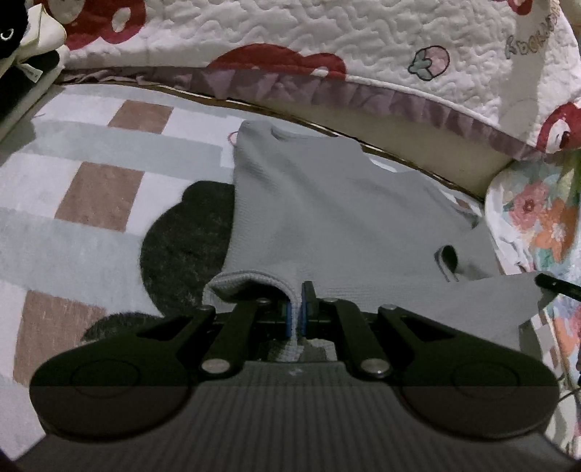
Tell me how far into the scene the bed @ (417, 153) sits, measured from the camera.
18.6 inches.

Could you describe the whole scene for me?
A grey piece of fabric, possibly a garment, lies on a checked sheet in white, grey and brown, with part of it bunched up near a black gripper at the bottom of the view. Behind it is a white quilted cover with red patterns and a purplish-grey edge. More patterned fabric with flowery colours shows at the right, and something black and white sits in the top left corner.

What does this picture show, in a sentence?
It shows a black gripper at a crumpled grey cloth that is spread over a checked sheet, with a red-and-white quilted cover behind it.

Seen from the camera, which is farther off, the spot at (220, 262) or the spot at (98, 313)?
The spot at (220, 262).

